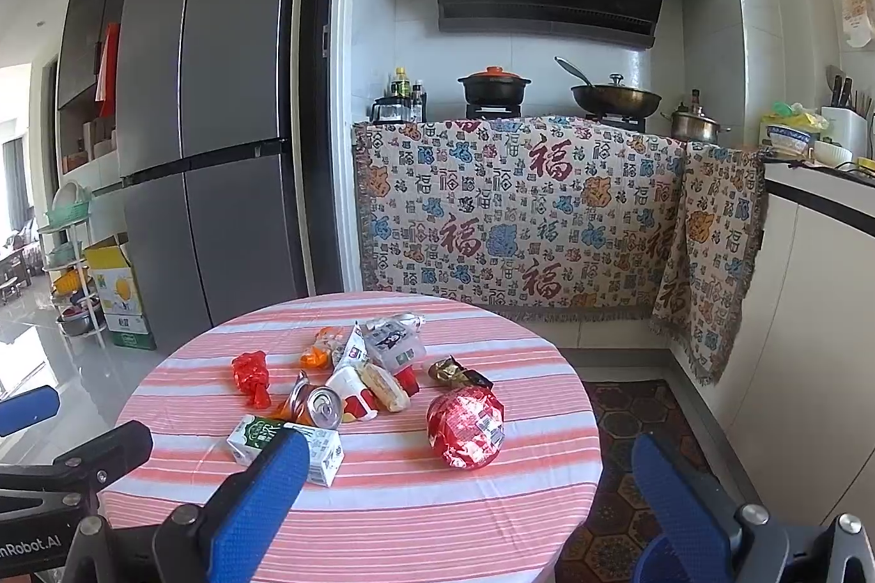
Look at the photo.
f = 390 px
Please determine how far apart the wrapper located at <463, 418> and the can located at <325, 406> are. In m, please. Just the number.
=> 0.157
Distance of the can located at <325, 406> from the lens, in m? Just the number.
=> 0.409
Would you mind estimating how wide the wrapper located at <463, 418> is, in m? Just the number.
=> 0.078
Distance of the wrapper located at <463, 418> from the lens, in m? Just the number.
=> 0.383
